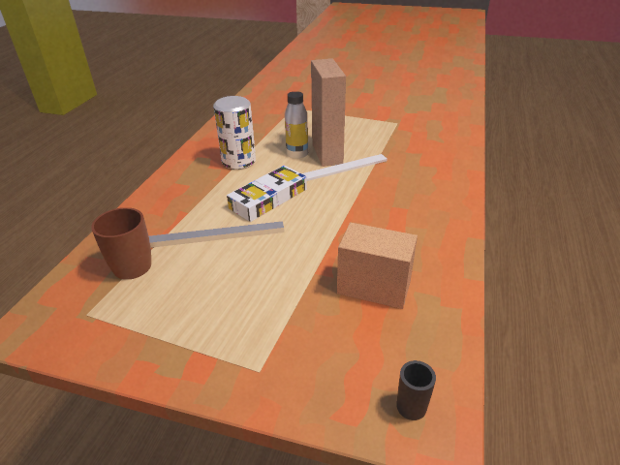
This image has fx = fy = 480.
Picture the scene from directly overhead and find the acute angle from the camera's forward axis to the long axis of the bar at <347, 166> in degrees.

Approx. 67 degrees.

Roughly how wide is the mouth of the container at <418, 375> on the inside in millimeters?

Approx. 28 millimetres.

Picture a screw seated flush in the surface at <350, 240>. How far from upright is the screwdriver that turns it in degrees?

Approx. 0 degrees.

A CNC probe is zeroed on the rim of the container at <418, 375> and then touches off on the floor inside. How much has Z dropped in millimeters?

Approx. 53 millimetres.

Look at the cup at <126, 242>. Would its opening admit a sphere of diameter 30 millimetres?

Yes.

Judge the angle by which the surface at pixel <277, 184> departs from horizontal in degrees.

Approx. 1 degree.

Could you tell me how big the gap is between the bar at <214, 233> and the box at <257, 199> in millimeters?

Approx. 19 millimetres.

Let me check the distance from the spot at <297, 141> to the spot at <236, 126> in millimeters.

Approx. 126 millimetres.

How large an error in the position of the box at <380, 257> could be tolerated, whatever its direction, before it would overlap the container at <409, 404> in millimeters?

Approx. 123 millimetres.

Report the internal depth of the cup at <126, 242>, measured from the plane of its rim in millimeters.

Approx. 79 millimetres.

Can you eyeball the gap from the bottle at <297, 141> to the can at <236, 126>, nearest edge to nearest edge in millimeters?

Approx. 63 millimetres.

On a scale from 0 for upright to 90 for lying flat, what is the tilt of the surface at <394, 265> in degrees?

Approx. 0 degrees.

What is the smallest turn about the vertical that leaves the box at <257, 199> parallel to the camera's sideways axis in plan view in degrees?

Approx. 46 degrees.

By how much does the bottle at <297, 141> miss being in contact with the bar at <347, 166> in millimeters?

Approx. 63 millimetres.

